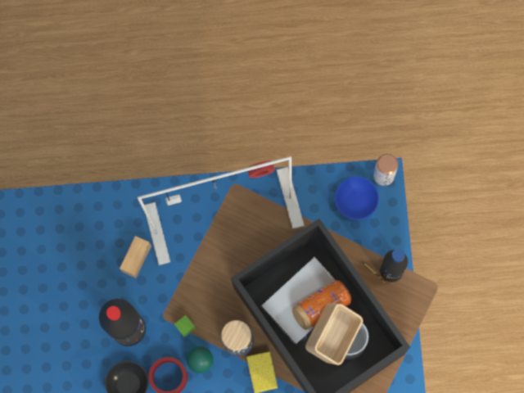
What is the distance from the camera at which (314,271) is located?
349.4 centimetres

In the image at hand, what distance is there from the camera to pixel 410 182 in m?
4.34

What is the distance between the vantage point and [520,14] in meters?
4.45

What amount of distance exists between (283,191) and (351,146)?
31.91 inches

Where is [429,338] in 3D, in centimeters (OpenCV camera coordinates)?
(50.3, 42.7, 423.5)

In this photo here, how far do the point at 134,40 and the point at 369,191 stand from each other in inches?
47.04

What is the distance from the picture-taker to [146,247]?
3537 millimetres

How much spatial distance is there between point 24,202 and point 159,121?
2.838 ft

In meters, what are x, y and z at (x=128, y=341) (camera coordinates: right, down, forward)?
(-0.324, 0.352, 3.435)

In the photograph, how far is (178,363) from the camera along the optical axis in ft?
11.40

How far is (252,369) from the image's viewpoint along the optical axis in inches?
137.31

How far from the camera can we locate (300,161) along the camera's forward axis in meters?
4.36

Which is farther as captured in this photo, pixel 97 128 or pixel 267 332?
pixel 97 128

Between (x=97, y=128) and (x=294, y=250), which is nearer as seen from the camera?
(x=294, y=250)

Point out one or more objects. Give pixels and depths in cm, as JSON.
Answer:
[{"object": "jar", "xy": [318, 303], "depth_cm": 340.6}]

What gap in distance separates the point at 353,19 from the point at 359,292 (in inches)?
49.86

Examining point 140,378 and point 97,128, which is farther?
point 97,128

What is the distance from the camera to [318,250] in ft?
11.73
